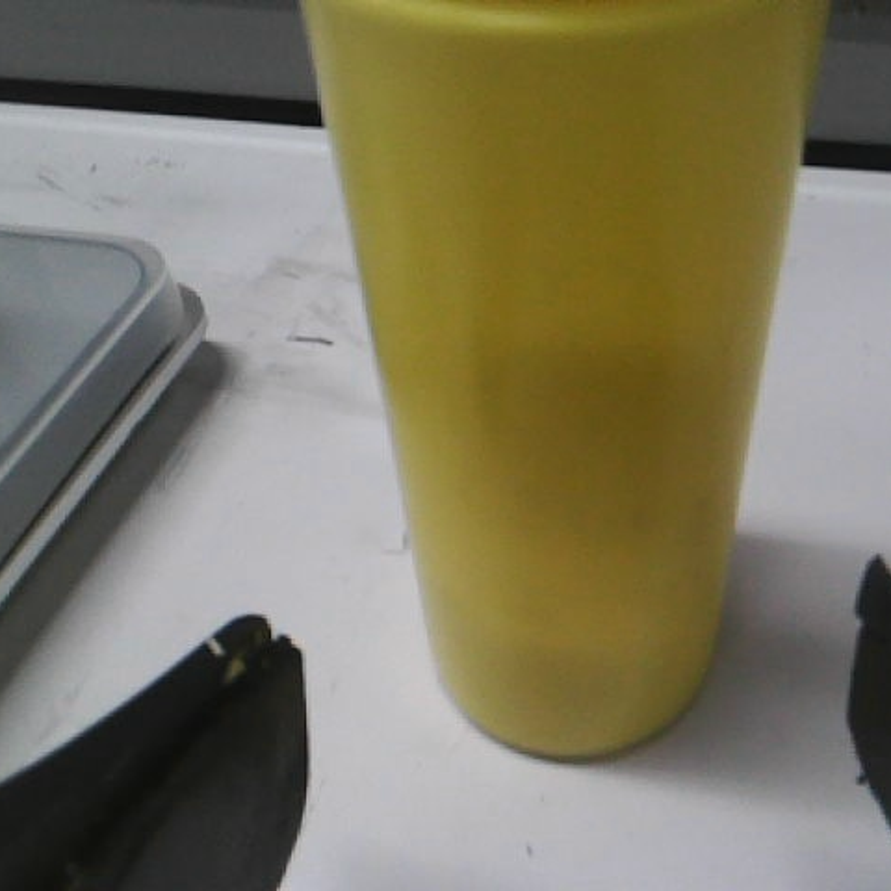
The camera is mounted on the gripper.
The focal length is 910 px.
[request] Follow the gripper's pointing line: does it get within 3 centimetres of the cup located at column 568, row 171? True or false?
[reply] false
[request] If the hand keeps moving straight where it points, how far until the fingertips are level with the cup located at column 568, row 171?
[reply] about 5 millimetres
